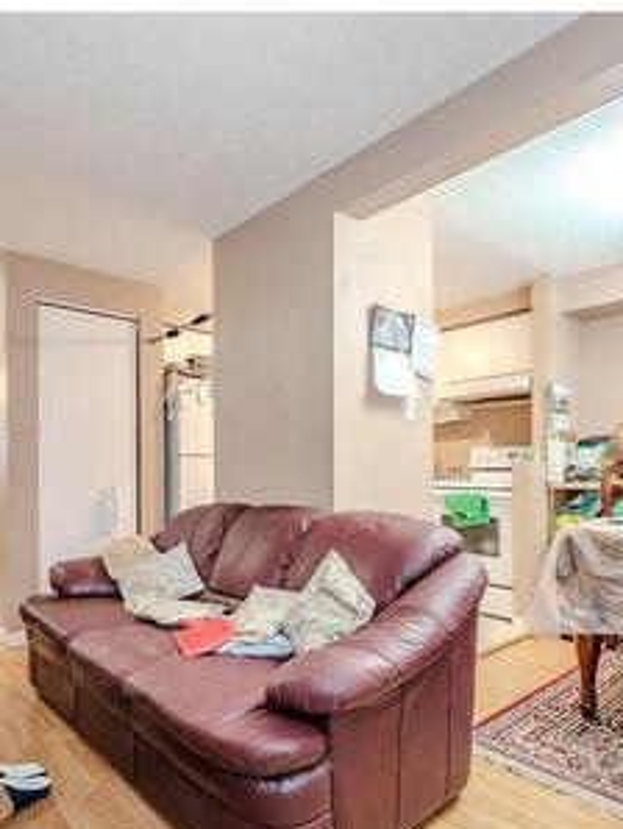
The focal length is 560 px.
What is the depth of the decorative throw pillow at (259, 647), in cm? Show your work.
Endpoints: (214, 651), (294, 650)
Actual span: about 27.5 cm
Span in the image = sqrt((294 - 214)^2 + (651 - 650)^2) = 80 px
Distance = focal length * actual span / span in the image = 560 * 27.5 / 80 = 192.5 cm
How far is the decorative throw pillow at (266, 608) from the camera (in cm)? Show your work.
Endpoints: (236, 633), (300, 592)
Actual span: about 28.3 cm
Span in the image = sqrt((300 - 236)^2 + (633 - 592)^2) = 76 px
Distance = focal length * actual span / span in the image = 560 * 28.3 / 76 = 208.5 cm
